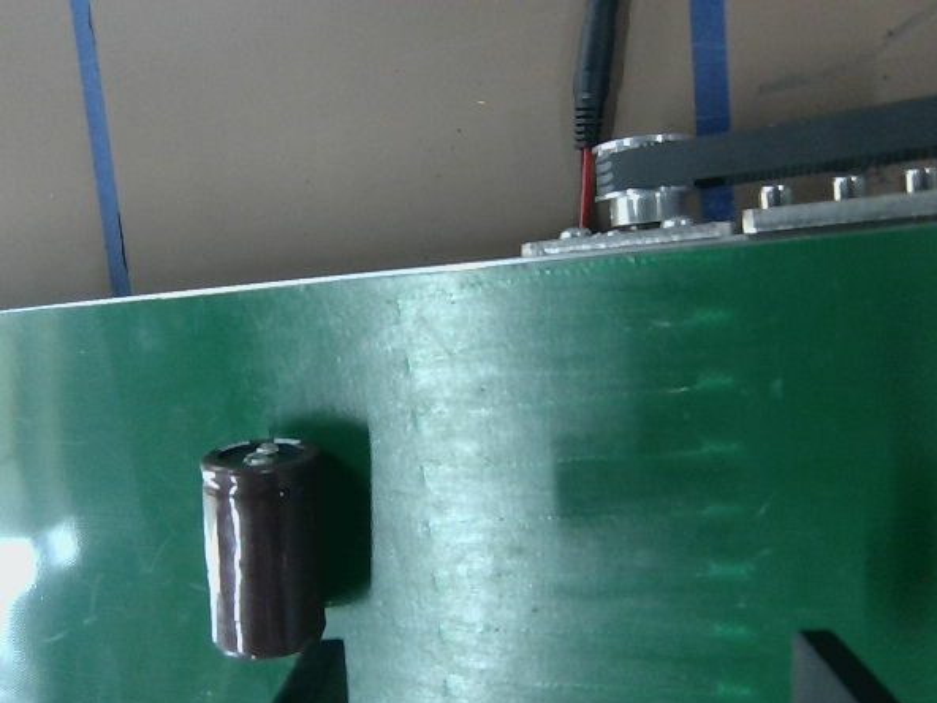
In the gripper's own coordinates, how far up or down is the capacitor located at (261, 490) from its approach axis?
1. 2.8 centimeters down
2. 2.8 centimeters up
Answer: 2
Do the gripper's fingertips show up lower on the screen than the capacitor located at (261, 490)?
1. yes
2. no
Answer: 1
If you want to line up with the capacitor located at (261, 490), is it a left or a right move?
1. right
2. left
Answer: 2
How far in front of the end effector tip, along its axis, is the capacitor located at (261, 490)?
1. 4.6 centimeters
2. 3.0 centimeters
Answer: 2
